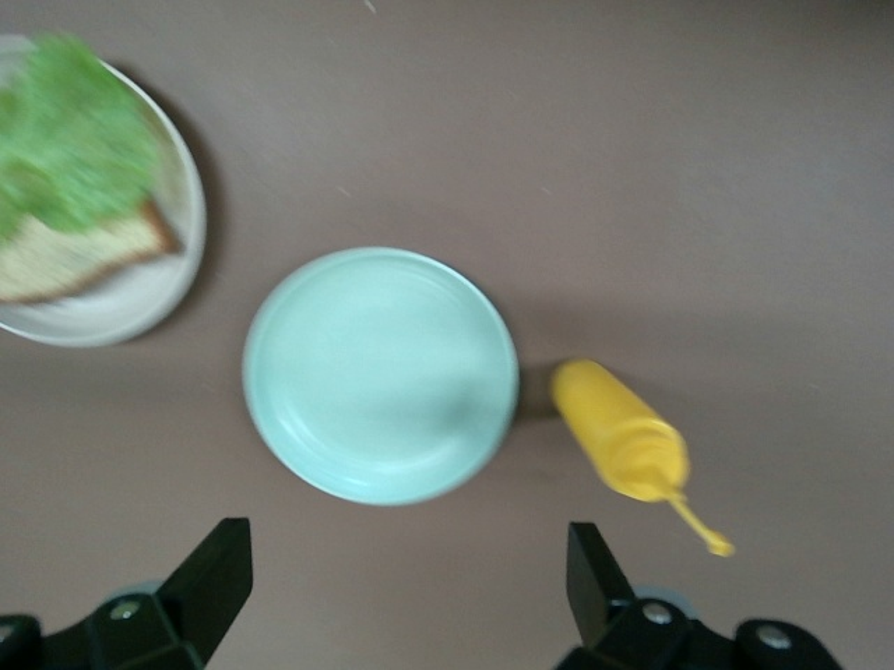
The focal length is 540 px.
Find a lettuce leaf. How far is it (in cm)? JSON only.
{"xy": [78, 152], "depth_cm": 34.4}
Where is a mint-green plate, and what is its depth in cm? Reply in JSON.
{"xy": [380, 366], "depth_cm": 41.9}
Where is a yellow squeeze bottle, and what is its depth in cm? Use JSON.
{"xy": [634, 450], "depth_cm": 28.7}
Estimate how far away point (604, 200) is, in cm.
40.4
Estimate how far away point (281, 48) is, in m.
0.372
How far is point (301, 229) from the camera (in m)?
0.400
